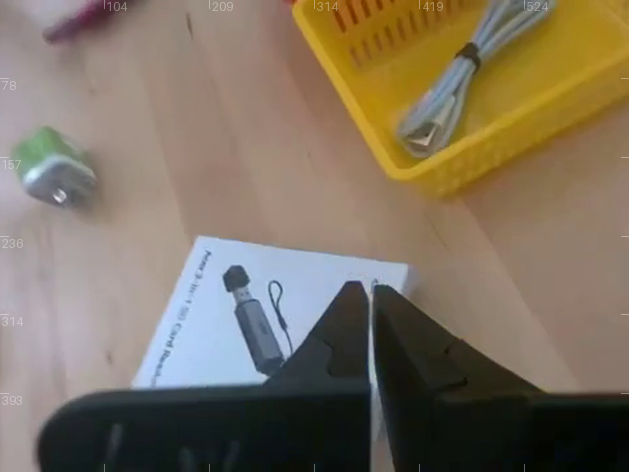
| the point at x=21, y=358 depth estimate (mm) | 263 |
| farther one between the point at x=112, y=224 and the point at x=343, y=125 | point at x=112, y=224 |
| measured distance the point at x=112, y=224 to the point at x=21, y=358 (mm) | 93 |
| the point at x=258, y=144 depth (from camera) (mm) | 255 |
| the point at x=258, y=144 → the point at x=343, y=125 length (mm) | 53 |
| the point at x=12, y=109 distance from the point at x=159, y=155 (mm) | 169 |
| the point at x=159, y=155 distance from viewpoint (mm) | 281 |
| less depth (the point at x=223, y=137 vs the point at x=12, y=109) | point at x=223, y=137 |
